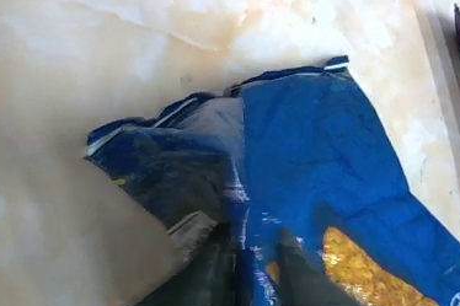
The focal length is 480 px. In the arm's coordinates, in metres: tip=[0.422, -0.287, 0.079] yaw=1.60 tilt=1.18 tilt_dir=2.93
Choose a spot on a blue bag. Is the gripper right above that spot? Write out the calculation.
Blue bag: pixel (289, 151)
Going straight down, the gripper lands at: (183, 252)
Error right in the image ≈ 0.026 m
Error up in the image ≈ 0.035 m
Image right, in the arm's axes = (cos(yaw), sin(yaw)) = (cos(1.60), sin(1.60)) = (-0.029, 1.000)
Image up, in the arm's axes = (-sin(yaw), cos(yaw)) = (-1.000, -0.029)
Move = error right · image right + error up · image up = 0.026 · (-0.029, 1.000) + 0.035 · (-1.000, -0.029) = (-0.036, 0.025) m
Target = tip + move = (0.422, -0.287) + (-0.036, 0.025) = (0.386, -0.262) m
Length of the move = √((-0.036)² + 0.025²) = 0.044 m
Lined up (within 0.02 m)? 0.044 ≥ 0.02, so no
